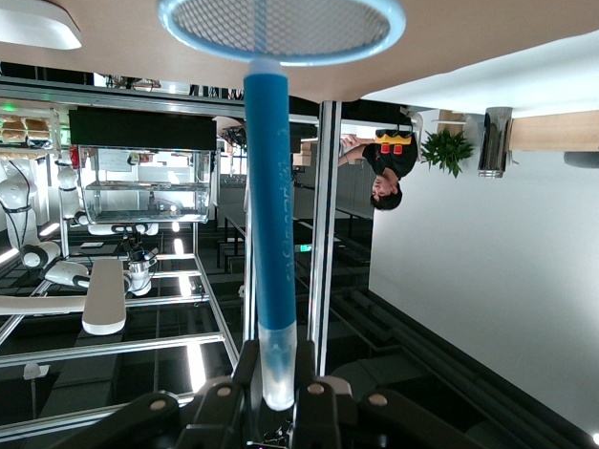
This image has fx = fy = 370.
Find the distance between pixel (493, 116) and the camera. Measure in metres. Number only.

0.949

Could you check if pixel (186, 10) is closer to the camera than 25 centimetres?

Yes

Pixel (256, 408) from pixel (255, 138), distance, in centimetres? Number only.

9.8

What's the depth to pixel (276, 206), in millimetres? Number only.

128

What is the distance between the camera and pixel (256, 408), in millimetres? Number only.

138

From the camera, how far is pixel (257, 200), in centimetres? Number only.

12.9

